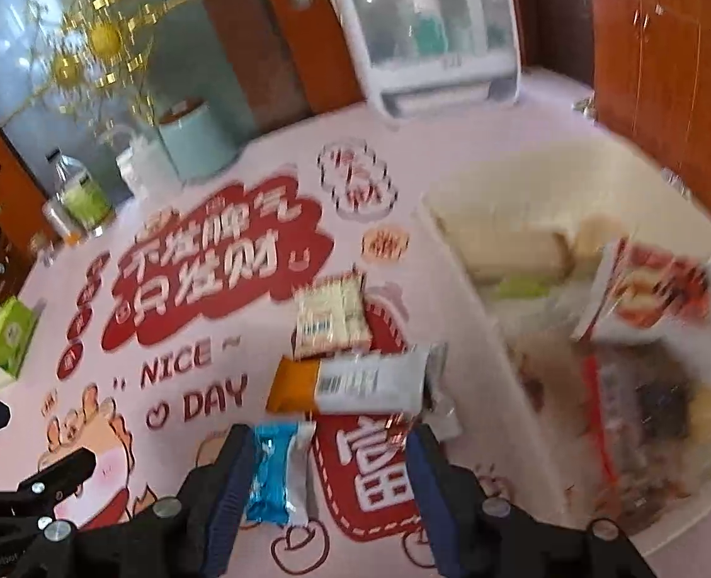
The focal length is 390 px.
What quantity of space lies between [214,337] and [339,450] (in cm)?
17.6

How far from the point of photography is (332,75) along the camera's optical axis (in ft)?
2.06

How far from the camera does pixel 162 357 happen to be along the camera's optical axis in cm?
35.7

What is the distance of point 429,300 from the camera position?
0.33 meters

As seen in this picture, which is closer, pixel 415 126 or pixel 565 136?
pixel 565 136

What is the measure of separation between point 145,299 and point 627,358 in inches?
19.52

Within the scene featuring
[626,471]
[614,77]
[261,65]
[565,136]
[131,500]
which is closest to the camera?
[626,471]

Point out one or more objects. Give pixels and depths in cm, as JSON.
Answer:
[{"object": "cream plastic bin", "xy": [439, 202], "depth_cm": 32.4}, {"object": "shiny blue plastic snack packet", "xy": [277, 476], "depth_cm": 23.1}]

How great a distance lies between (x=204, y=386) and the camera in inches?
12.62

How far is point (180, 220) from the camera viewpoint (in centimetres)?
53.3

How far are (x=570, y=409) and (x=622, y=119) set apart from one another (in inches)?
81.30

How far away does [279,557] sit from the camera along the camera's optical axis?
8.28 inches

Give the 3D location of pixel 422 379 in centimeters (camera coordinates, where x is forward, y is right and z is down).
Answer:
(24.6, 4.4, 5.9)

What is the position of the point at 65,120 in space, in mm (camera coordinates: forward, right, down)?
(534, -546, -349)

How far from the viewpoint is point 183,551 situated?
0.06m

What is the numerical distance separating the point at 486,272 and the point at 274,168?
38.2cm

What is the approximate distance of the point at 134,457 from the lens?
284mm

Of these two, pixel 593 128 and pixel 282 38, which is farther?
pixel 282 38
